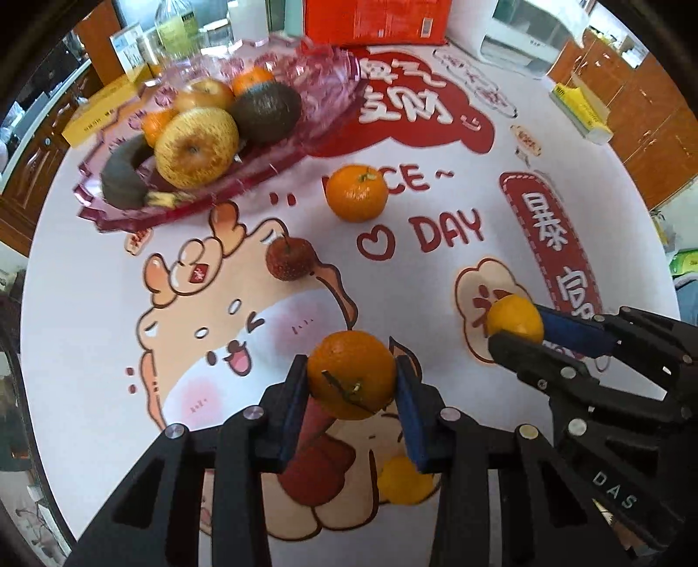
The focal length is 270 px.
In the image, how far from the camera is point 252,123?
17.4 cm

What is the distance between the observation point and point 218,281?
0.602 feet

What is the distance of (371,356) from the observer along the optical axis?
109 millimetres

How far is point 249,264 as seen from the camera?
0.188m

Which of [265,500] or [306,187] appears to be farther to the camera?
[306,187]

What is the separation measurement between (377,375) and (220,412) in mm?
123

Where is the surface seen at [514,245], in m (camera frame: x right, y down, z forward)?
(0.153, -0.046, 0.209)

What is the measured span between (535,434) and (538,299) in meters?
0.182

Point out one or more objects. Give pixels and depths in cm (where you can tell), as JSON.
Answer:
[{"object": "loose tangerine", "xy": [357, 192], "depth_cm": 17.3}, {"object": "small red fruit", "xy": [289, 257], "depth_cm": 16.5}, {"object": "yellow box", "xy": [580, 109]}, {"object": "pink glass tray", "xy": [336, 83]}, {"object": "red package", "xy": [374, 17]}, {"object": "orange tangerine", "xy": [349, 357], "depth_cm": 10.7}]

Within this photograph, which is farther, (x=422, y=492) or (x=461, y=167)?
(x=461, y=167)

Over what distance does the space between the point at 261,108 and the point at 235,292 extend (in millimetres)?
149

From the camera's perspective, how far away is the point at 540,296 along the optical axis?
197 millimetres

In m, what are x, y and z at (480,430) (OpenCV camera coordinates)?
(0.040, 0.041, 0.067)

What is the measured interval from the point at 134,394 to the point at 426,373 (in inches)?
8.99

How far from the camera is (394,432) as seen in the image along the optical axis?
163 mm

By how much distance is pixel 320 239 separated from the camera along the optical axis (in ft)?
0.646

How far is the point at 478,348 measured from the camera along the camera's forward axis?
0.182m

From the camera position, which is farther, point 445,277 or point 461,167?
point 461,167
